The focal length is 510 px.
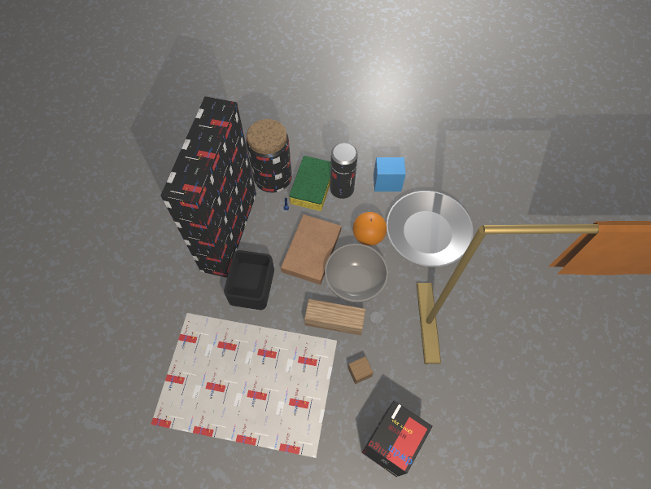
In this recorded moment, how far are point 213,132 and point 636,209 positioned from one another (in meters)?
0.91

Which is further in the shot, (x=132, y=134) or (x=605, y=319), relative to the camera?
(x=132, y=134)

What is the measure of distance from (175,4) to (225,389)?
3.461 feet

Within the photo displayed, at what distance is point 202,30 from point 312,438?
105.8 cm

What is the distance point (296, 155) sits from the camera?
1162mm

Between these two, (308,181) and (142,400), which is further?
(308,181)

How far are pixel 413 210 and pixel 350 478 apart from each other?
0.54 metres

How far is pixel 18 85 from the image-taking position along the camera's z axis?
1250mm

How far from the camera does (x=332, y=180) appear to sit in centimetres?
106.4

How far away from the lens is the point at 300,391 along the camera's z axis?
36.35 inches

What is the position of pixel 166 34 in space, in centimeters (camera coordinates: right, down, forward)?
(-41.9, -55.1, 133.5)

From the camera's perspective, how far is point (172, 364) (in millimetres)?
944

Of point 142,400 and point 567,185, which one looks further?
point 567,185

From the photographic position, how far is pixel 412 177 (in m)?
1.14

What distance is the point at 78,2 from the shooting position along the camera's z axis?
1387 mm

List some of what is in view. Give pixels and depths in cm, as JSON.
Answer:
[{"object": "box", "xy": [311, 248], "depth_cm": 102.8}, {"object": "block", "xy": [389, 174], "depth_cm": 105.9}]

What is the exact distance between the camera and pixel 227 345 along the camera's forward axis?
96.0cm

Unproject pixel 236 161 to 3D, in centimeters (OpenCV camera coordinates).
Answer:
(-16.2, -15.0, 92.2)
